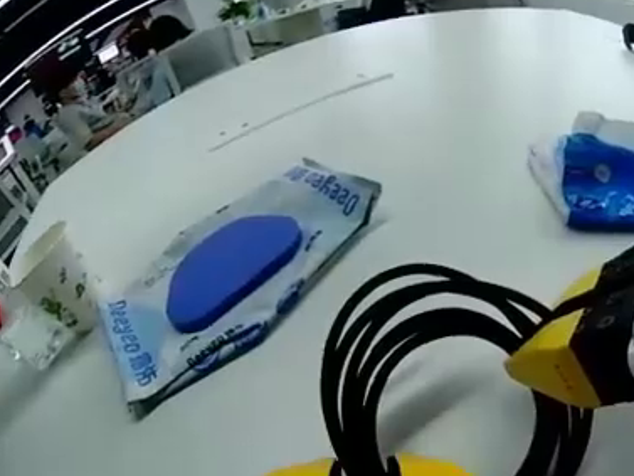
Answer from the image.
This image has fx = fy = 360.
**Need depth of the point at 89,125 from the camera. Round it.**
189 cm

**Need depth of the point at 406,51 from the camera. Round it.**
63 cm

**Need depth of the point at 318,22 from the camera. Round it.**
282 cm

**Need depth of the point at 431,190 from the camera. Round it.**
26 cm

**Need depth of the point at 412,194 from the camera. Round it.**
27 cm

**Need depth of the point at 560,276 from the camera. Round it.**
18 cm

